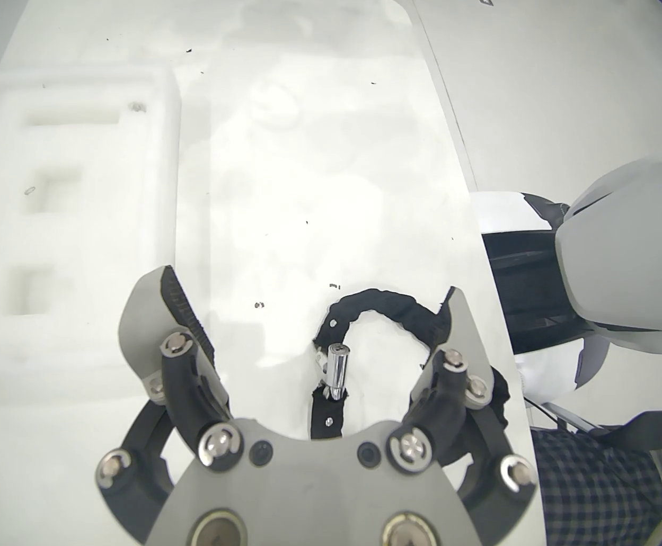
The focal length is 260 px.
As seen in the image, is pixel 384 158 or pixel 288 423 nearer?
pixel 288 423

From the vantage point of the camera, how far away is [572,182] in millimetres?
1409

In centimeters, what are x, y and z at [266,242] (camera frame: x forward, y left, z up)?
(26.7, 6.8, 3.3)

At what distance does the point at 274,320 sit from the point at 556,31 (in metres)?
3.181

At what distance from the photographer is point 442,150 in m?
0.364

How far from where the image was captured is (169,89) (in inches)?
9.80

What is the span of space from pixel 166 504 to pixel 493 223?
2.673 feet

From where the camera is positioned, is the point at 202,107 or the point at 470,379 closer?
the point at 470,379

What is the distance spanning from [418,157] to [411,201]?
0.072 meters

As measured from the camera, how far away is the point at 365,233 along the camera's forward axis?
29.9 centimetres

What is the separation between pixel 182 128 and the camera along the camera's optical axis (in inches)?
10.95

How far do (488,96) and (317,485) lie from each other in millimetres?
1928

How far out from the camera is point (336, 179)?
1.014ft

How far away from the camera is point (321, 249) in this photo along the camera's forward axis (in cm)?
27.9

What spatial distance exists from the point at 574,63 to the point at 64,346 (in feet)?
10.200

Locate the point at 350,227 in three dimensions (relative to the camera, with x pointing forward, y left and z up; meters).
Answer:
(0.296, -0.022, 0.053)

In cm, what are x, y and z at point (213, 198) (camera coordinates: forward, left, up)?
(26.6, 12.7, 8.1)

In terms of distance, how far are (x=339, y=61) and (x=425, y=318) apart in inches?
14.97

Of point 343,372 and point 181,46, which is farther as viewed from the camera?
point 181,46

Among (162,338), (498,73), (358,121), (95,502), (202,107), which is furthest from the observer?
(498,73)

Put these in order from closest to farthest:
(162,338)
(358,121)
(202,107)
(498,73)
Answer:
(162,338) → (202,107) → (358,121) → (498,73)

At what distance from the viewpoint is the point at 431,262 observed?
1.013 ft

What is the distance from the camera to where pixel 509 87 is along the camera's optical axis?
4.877 feet
